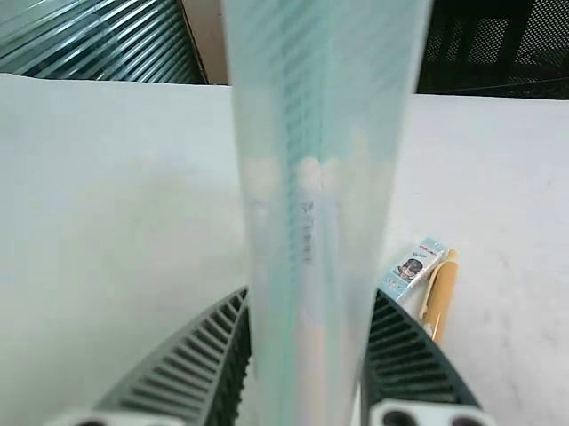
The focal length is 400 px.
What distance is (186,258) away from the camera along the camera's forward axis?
28.6cm

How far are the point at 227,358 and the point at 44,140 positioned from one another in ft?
1.36

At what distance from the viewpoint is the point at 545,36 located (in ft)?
2.48

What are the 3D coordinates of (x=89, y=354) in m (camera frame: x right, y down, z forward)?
(-0.116, 0.079, 0.240)

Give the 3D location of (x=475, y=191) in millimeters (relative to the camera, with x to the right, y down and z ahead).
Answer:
(146, -24, 308)

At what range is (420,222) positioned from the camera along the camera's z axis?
0.29 metres

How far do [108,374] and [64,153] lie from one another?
26.4 centimetres

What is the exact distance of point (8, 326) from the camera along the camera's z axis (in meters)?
0.26

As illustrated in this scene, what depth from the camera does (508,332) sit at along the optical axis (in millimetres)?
227

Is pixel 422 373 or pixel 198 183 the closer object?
pixel 422 373

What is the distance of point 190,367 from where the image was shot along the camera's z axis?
10.7 centimetres

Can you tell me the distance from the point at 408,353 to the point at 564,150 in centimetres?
30.6

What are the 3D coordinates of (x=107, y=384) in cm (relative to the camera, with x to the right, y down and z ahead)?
(-9.9, 9.1, 22.6)

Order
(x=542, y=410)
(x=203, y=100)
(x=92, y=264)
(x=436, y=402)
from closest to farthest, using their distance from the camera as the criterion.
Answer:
(x=436, y=402), (x=542, y=410), (x=92, y=264), (x=203, y=100)

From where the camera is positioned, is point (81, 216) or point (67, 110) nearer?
point (81, 216)

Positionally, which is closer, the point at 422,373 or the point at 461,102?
the point at 422,373

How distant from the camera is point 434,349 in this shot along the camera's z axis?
0.11 metres

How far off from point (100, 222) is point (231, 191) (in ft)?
0.36

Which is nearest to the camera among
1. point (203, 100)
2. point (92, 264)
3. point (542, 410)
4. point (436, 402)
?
point (436, 402)

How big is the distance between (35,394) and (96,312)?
5.6 centimetres

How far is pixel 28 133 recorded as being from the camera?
0.44 m

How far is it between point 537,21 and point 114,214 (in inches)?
32.25

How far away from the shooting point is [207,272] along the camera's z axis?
0.27 meters
